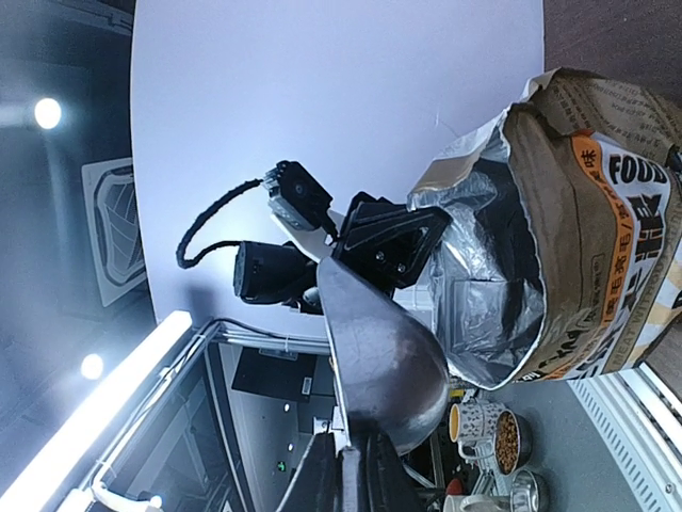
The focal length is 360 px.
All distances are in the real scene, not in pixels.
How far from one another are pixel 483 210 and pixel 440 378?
16.3 centimetres

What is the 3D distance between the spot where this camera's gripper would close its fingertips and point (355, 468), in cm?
1.7

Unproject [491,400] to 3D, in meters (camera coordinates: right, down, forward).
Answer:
(0.369, 0.372, 0.818)

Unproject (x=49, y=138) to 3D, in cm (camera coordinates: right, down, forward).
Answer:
(-173.8, -67.6, 154.3)

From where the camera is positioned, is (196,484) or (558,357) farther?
(196,484)

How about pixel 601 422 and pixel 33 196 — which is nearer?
pixel 601 422

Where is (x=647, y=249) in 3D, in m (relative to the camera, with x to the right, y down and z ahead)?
(0.231, -0.004, 0.211)

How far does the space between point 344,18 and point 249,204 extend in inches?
17.70

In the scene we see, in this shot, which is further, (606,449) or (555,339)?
(606,449)

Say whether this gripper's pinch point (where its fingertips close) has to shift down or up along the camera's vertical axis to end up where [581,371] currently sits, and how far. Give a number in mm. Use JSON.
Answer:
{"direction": "down", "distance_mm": 51}

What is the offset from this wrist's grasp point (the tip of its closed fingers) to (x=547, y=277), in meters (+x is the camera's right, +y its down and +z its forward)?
(0.120, -0.040, 0.104)

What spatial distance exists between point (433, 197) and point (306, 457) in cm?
19.7

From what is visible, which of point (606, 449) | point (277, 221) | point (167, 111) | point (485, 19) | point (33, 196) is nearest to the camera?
point (277, 221)

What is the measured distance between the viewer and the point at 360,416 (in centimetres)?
9.2

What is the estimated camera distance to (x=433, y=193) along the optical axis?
0.779 feet

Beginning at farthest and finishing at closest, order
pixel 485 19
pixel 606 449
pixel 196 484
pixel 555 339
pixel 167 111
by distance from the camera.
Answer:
pixel 196 484, pixel 167 111, pixel 485 19, pixel 606 449, pixel 555 339

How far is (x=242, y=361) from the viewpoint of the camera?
97.2cm

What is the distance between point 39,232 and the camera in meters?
1.55

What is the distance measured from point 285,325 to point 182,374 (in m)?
0.28

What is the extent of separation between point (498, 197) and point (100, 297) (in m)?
2.55

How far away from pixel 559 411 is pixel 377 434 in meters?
0.56

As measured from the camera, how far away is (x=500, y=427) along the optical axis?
63.7 cm

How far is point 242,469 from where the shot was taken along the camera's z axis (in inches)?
167.37

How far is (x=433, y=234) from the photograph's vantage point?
25.3 centimetres

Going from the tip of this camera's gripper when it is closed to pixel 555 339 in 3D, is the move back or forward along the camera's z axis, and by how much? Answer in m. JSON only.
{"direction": "forward", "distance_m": 0.119}

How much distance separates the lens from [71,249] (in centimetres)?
180.2

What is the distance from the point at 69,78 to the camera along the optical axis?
1.60 m
